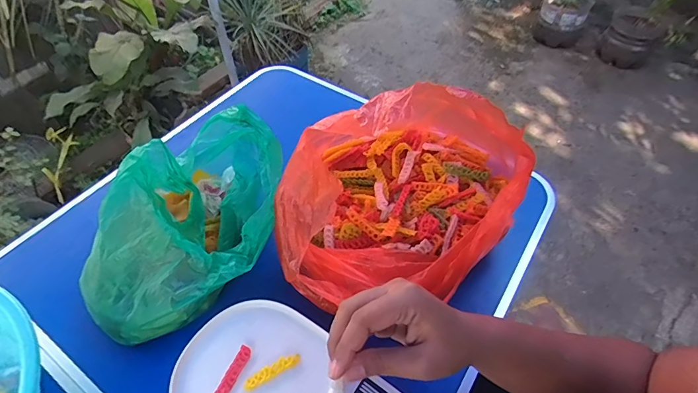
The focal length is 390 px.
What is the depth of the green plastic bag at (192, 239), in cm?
46.9
